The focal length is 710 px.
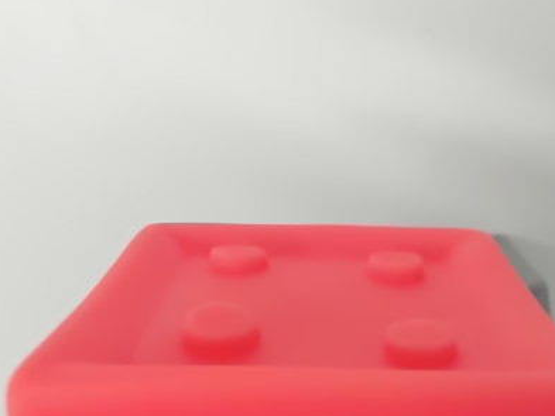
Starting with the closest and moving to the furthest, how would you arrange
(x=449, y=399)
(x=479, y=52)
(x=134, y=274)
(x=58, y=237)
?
(x=449, y=399) → (x=134, y=274) → (x=479, y=52) → (x=58, y=237)

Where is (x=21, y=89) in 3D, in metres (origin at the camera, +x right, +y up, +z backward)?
(-0.089, 0.041, -0.261)

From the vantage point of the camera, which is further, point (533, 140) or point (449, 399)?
point (533, 140)

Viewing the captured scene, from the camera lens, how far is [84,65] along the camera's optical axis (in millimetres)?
258

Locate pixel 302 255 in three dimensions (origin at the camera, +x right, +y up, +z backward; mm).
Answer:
(4, -7, -100)

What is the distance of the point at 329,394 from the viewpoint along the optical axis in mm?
66

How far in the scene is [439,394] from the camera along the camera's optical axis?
0.07 m

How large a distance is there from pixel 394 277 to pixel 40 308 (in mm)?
219

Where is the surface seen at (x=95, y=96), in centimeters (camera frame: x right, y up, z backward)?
(-6.4, 3.9, -26.0)

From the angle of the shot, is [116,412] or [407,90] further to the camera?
[407,90]

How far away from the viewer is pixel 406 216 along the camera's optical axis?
0.26 metres

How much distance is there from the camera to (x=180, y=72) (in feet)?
0.84

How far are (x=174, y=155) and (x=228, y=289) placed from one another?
180 mm

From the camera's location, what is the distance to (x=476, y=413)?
66 mm

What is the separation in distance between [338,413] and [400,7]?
0.20 meters

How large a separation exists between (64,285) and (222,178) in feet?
0.24

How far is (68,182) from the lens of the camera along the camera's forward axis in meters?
0.27

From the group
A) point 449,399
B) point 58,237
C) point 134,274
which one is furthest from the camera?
point 58,237

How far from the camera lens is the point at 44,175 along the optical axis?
26.8 centimetres

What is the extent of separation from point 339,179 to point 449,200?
41 mm

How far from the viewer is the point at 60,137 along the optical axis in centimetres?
26.4

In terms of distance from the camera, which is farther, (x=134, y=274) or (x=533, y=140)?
(x=533, y=140)
